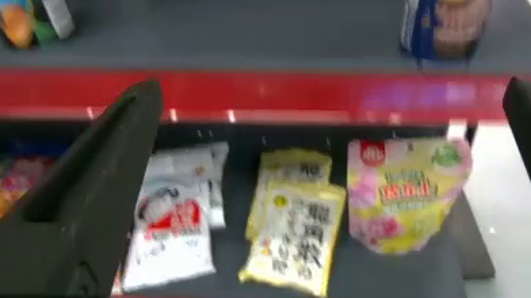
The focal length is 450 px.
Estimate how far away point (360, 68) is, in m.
0.36
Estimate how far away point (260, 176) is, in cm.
80.2
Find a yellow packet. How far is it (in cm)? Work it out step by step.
Pixel: (290, 258)
Opposite edges: (260, 227), (335, 243)
Size in the image = sqrt((335 - 260)**2 + (243 - 227)**2) = 77 px
True size ~ 12.2 cm
Distance from the camera = focal length * true size / size in the image = 450 * 12.2 / 77 = 71.3 cm
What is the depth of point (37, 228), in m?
0.08
